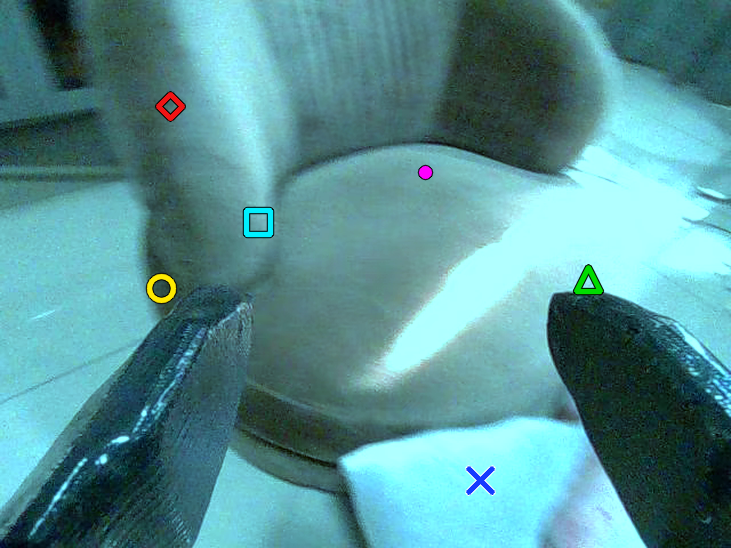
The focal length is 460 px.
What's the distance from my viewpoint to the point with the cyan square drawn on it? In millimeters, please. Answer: 497
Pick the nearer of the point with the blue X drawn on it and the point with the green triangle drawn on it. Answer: point with the blue X drawn on it
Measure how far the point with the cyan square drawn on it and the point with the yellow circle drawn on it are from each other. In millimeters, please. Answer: 202
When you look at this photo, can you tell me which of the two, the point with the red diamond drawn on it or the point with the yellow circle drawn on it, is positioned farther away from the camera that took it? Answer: point with the yellow circle drawn on it
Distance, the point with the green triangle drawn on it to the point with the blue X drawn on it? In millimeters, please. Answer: 352
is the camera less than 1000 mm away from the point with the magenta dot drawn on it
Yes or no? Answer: Yes.
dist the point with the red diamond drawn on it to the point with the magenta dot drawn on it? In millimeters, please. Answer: 466
